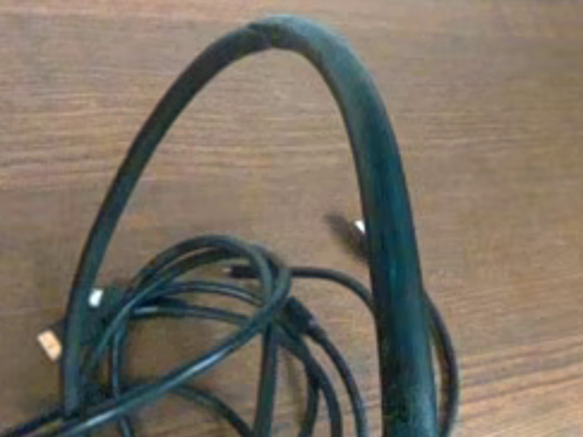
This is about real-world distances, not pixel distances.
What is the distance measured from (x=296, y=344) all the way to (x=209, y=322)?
1.75 inches

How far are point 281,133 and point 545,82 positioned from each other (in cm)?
25.3

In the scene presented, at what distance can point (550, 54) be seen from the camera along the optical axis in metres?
0.632

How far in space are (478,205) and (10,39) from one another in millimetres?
290

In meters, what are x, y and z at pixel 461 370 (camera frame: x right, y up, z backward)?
(0.101, -0.090, -0.446)

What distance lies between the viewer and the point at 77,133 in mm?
428

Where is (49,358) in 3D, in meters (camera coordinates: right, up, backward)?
(-0.106, -0.063, -0.367)

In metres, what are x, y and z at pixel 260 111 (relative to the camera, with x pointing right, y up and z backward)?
(-0.016, 0.063, -0.482)

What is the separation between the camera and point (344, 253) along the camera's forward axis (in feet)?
1.494

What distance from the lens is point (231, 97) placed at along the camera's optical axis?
18.81 inches

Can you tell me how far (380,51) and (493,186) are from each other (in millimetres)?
122

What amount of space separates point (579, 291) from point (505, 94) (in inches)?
6.45

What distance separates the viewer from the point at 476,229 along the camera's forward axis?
0.505 meters

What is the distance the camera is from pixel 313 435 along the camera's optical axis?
393 mm

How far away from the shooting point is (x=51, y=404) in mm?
357

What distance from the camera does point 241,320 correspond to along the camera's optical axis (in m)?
0.405

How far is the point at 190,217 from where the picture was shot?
429 millimetres
